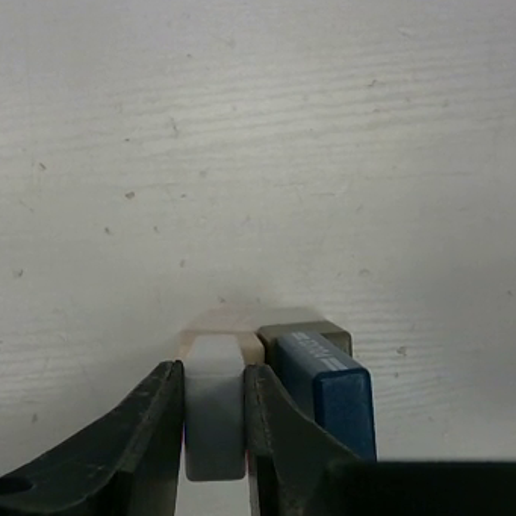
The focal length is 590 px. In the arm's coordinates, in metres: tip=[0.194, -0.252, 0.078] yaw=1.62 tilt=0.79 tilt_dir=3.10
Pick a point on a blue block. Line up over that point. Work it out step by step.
Blue block: at (327, 383)
Spot straight below the gripper: (208, 406)
Error right in the image ≈ 0.029 m
Error up in the image ≈ 0.006 m
Image right, in the arm's axes = (cos(yaw), sin(yaw)) = (cos(1.62), sin(1.62)) = (-0.049, 0.999)
Image up, in the arm's axes = (-sin(yaw), cos(yaw)) = (-0.999, -0.049)
Move = error right × image right + error up × image up = 0.029 × (-0.049, 0.999) + 0.006 × (-0.999, -0.049) = (-0.007, 0.029) m
Target = tip + move = (0.194, -0.252) + (-0.007, 0.029) = (0.187, -0.223) m
Length of the move = √((-0.007)² + 0.029²) = 0.030 m
Lined up before moving (within 0.02 m)? 0.030 ≥ 0.02, so no
